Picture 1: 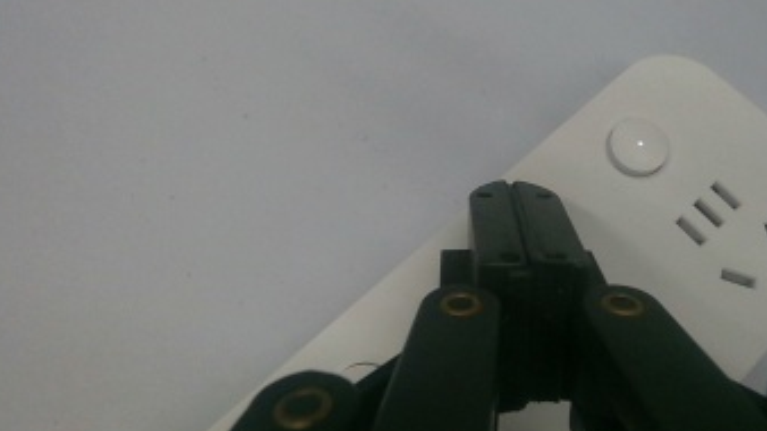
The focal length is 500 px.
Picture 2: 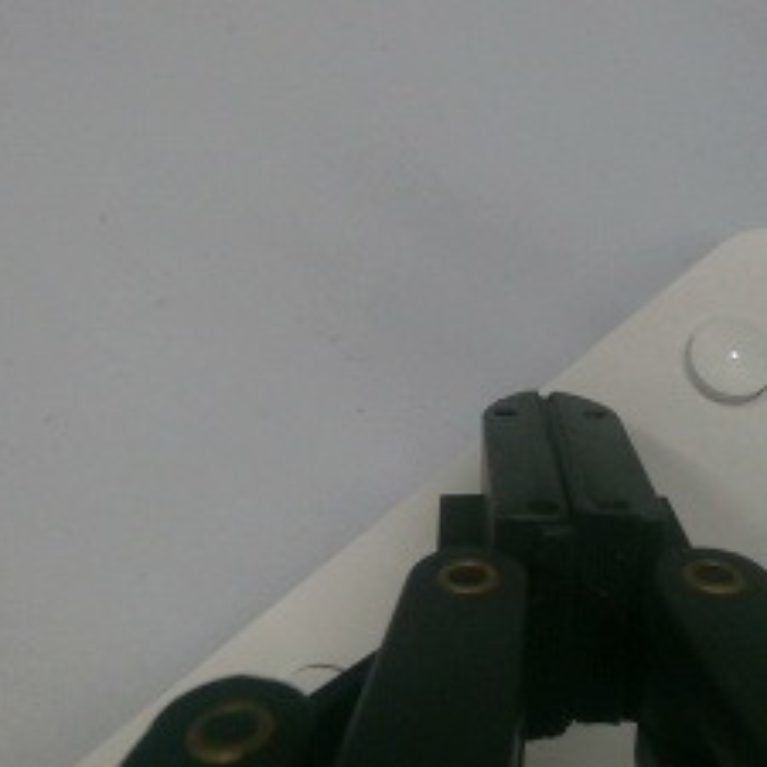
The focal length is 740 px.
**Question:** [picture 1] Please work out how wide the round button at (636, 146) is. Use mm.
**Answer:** Approx. 14mm.

